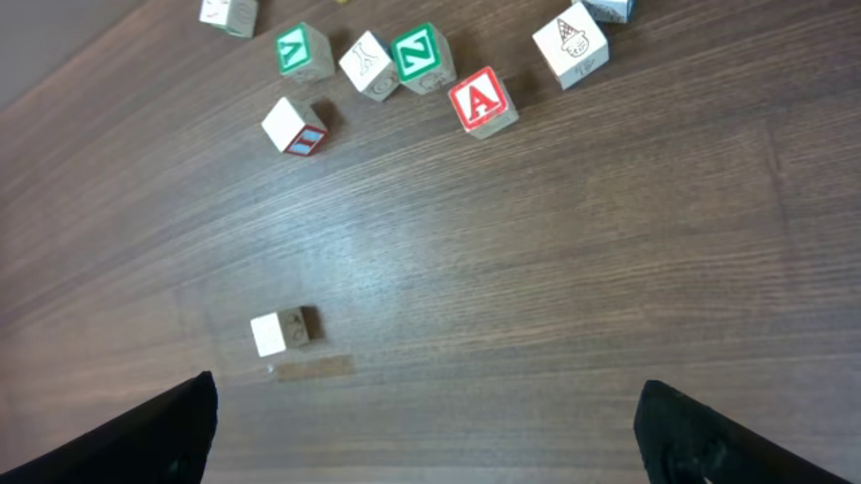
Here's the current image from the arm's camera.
the green-faced cube seen at <303, 49> vs the stray cube seen at <420, 47> closer to fingers ... stray cube
sideways and up-down gripper shift to the plain whitish cube seen at <569, 39> (centimeters) ... 8 to the right, 7 up
